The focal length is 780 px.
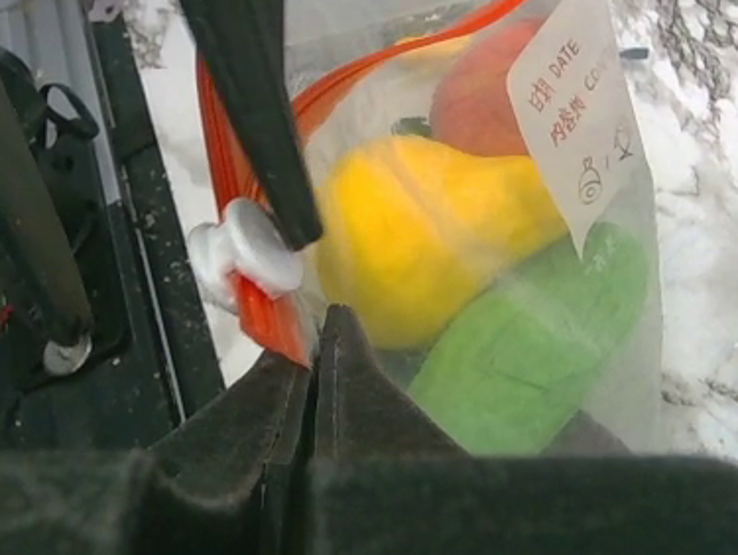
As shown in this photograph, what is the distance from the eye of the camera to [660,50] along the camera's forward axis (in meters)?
0.421

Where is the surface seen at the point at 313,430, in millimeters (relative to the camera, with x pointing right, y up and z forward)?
(-6, -18, 92)

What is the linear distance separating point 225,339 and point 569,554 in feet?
1.267

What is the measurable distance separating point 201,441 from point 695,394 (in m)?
0.287

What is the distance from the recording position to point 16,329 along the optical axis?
44.8 cm

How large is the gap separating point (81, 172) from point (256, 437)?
1.504 feet

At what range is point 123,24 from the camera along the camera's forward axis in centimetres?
59.3

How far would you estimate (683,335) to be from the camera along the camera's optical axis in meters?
0.340

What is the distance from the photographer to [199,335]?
0.419 meters

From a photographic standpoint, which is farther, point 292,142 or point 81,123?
point 81,123

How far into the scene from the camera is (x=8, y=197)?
10.5 centimetres

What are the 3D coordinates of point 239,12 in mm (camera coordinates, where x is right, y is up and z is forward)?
(-16, 33, 95)

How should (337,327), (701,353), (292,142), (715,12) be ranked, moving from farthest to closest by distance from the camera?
(715,12), (701,353), (337,327), (292,142)

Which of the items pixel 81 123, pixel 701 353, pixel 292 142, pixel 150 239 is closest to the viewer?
pixel 292 142

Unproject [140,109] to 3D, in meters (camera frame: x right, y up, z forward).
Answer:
(-0.161, 0.118, 0.534)

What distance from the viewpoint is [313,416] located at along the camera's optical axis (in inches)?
3.77

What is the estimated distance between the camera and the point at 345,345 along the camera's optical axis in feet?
0.396

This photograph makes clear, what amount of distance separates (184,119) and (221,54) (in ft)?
1.422

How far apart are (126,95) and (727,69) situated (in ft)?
1.287

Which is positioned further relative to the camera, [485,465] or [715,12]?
[715,12]

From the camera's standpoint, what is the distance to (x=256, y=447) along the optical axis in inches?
3.26

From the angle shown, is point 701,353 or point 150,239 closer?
point 701,353

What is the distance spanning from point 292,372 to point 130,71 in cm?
50.7
